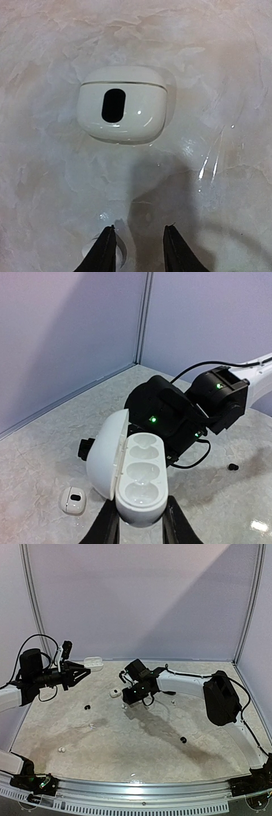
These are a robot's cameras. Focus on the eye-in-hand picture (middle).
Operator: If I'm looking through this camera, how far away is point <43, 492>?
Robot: 33.5 centimeters
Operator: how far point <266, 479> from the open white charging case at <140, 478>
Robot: 49.9 centimeters
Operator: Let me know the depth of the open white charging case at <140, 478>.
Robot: 8.4 centimeters
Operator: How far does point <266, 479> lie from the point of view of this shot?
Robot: 40.9 centimeters
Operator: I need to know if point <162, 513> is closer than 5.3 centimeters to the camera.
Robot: no
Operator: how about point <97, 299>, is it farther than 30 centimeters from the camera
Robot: yes
